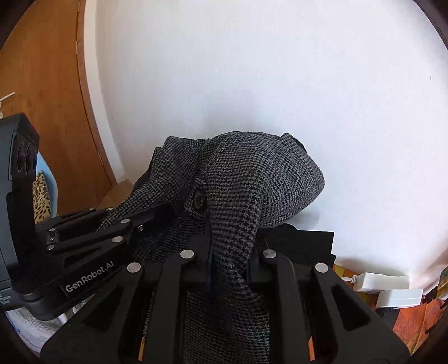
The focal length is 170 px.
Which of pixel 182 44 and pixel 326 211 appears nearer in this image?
pixel 326 211

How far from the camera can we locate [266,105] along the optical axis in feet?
0.698

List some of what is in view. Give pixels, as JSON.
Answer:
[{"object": "wooden door", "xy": [48, 84]}]

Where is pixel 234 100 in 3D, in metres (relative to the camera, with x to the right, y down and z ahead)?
(0.015, -0.117, 0.243)

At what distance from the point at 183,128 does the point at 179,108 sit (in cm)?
4.6

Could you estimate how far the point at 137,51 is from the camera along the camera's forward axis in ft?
1.155

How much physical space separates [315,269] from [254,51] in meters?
0.241

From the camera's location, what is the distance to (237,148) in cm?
11.8

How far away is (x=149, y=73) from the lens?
36.1cm

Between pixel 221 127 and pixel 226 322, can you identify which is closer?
pixel 226 322

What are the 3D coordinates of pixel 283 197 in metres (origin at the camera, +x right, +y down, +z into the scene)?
(0.037, 0.012, 0.103)

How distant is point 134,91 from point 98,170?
0.858 meters

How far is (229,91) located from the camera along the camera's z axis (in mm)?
241

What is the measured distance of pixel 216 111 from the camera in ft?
0.907

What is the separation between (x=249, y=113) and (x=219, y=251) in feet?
0.664

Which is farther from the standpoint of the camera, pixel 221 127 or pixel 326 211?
pixel 221 127

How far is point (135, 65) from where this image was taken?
39.1cm

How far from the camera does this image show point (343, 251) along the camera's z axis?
213mm
